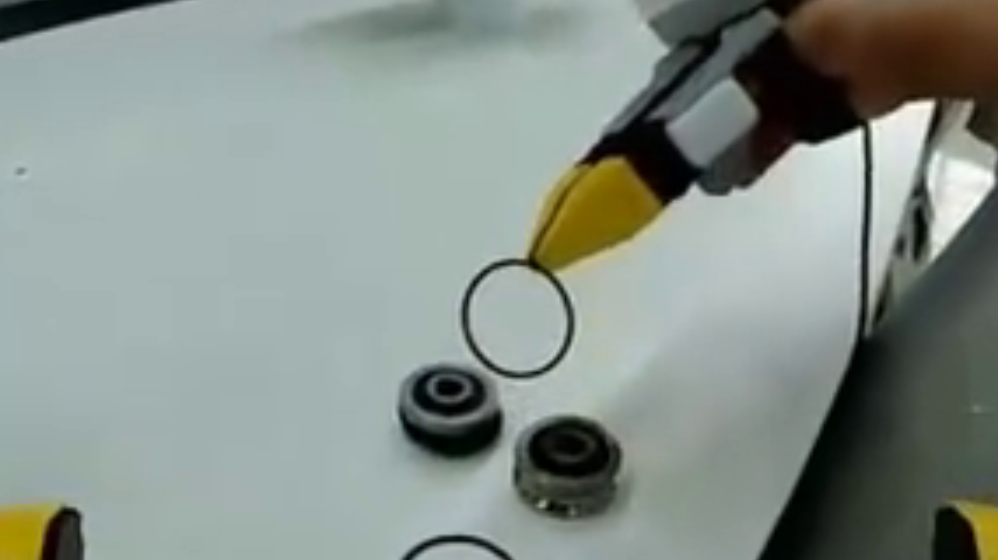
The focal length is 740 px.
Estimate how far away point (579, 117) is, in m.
0.68
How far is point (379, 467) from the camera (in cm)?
27.8
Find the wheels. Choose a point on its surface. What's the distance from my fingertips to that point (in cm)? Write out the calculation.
Where the fingertips would meet: at (560, 526), depth ≈ 11.6 cm
Wheels: at (453, 407), depth ≈ 28.7 cm
Ahead = object depth − fingertip depth = 28.7 − 11.6 = 17.1 cm
Right of the fingertips ≈ -3.8 cm
Down from the fingertips ≈ 3.3 cm
Straight-line distance = √(ahead² + right² + down²) = √(17.1² + (-3.8)² + 3.3²) = 17.8 cm
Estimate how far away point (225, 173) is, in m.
0.53
